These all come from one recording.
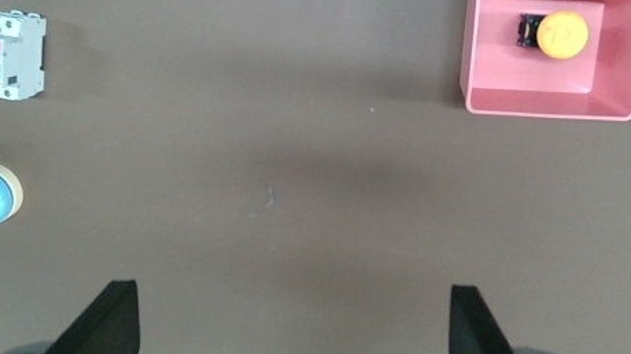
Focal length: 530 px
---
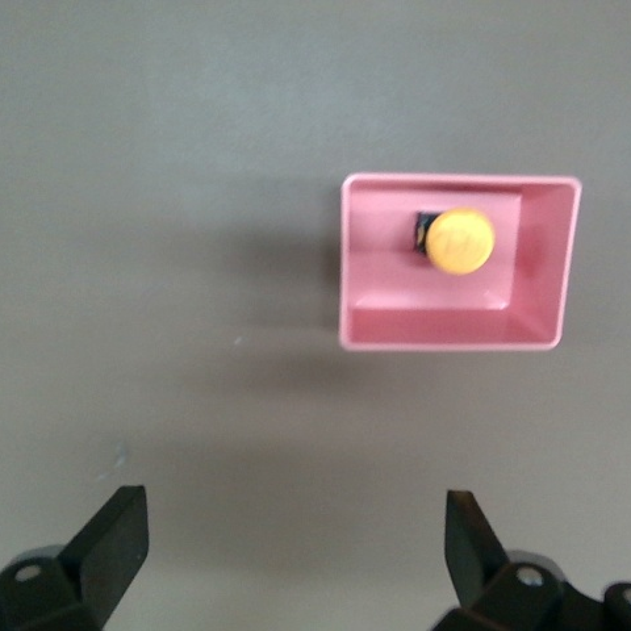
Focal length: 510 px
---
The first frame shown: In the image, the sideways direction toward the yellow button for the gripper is right.
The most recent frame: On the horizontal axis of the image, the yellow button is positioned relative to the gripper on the right.
